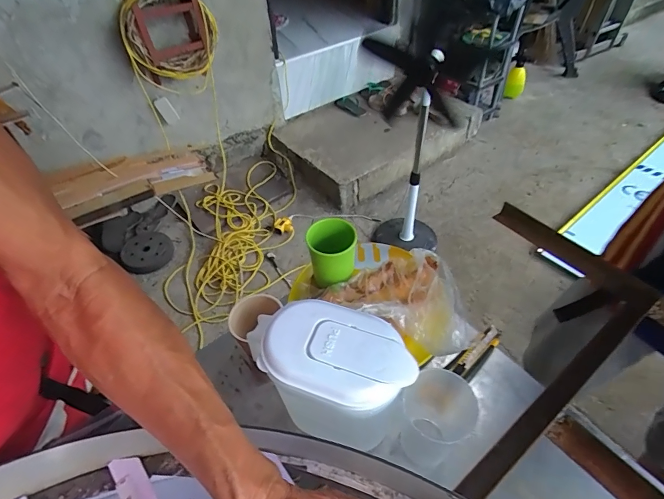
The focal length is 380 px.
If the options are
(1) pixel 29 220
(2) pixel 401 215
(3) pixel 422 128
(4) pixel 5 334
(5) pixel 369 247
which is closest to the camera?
(1) pixel 29 220

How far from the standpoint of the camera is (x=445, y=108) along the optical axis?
76.07 inches

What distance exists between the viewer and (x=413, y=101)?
6.886 ft

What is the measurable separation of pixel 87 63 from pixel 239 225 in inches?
33.62

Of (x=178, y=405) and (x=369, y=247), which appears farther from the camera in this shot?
(x=369, y=247)

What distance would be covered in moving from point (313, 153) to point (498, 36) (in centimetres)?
123.8

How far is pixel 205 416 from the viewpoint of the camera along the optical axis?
0.278 metres

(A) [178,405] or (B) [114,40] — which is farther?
(B) [114,40]

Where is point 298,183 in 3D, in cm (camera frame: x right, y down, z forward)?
(-18.0, -34.8, 202.0)

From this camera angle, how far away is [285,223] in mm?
1796

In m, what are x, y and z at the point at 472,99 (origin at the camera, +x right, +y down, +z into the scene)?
(0.896, -0.958, 2.434)

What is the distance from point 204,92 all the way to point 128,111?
0.325 meters

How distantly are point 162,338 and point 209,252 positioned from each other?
144.9cm

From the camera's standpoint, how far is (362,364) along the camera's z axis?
1.146 feet

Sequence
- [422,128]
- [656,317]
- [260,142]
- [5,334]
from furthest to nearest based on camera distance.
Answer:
[260,142] → [422,128] → [656,317] → [5,334]

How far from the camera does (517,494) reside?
0.444m

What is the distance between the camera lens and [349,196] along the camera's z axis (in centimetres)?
185.2

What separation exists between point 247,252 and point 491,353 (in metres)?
1.307

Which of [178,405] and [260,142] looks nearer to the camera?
[178,405]

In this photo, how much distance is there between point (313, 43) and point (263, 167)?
108.4 centimetres

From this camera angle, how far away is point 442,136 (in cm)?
206.7

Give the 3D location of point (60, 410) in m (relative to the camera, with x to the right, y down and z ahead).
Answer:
(-0.379, 0.225, 0.532)

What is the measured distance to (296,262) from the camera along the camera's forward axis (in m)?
1.655
